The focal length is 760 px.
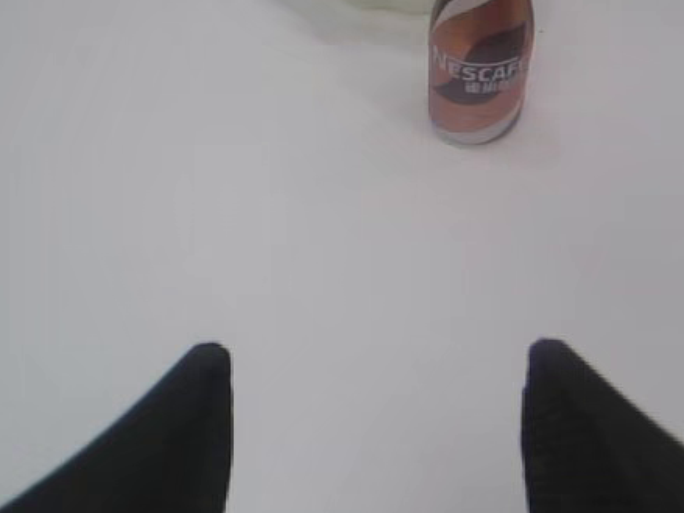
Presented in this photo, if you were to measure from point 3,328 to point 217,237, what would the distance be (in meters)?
0.120

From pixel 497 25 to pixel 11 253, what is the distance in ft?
0.978

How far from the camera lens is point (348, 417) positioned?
37.6 centimetres

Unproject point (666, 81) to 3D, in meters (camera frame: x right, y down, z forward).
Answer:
(0.208, -0.112, 0.481)

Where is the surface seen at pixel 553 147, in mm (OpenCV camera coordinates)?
(128, -66, 458)

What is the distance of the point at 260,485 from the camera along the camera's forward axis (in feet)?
1.186

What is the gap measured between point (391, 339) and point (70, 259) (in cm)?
18.7

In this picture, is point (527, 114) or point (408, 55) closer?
point (527, 114)

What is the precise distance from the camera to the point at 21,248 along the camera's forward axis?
17.54 inches

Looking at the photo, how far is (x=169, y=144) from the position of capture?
1.581 feet

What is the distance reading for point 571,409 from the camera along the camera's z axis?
9.7 centimetres

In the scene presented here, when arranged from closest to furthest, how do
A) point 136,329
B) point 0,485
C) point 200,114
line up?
point 0,485 < point 136,329 < point 200,114

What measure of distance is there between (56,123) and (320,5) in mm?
200

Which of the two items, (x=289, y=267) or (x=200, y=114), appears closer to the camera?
(x=289, y=267)

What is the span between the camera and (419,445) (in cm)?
36.6

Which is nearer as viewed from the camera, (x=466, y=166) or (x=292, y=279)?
(x=292, y=279)

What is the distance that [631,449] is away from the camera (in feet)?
0.286

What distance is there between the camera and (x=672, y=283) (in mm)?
402

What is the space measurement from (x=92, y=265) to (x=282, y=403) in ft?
0.456

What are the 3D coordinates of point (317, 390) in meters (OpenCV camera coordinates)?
(-0.012, 0.066, 0.384)

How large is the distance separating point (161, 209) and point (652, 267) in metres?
0.277

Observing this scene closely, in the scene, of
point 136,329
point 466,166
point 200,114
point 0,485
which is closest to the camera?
point 0,485

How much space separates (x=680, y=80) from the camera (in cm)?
48.1
